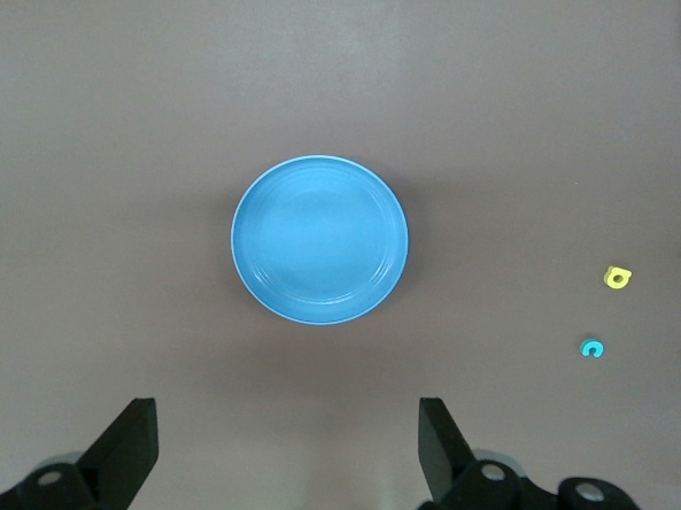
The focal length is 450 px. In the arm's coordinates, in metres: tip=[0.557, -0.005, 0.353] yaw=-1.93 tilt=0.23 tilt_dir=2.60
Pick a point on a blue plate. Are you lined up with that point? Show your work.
Blue plate: at (319, 229)
Where the gripper would land: (320, 195)
Offset right in the picture ≈ -0.002 m
Offset up in the picture ≈ -0.038 m
Picture right, in the arm's axes = (cos(yaw), sin(yaw)) = (cos(-1.93), sin(-1.93)) = (-0.352, -0.936)
Picture up, in the arm's axes = (-sin(yaw), cos(yaw)) = (0.936, -0.352)
Move = offset right × picture right + offset up × picture up = -0.002 × (-0.352, -0.936) + (-0.038) × (0.936, -0.352) = (-0.035, 0.015) m
Target = tip + move = (0.557, -0.005) + (-0.035, 0.015) = (0.522, 0.010) m
Length of the move = √((-0.035)² + 0.015²) = 0.038 m
Lined up (within 0.02 m)? 0.038 ≥ 0.02, so no
